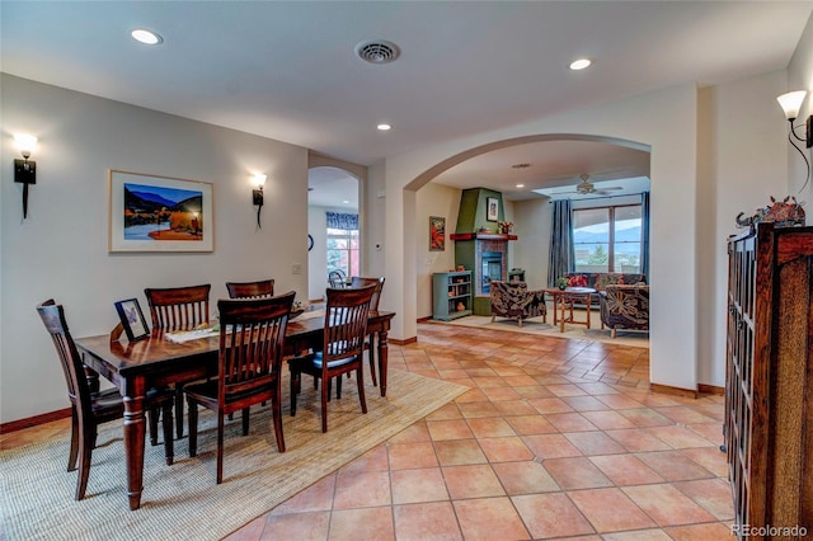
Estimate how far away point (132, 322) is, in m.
2.42
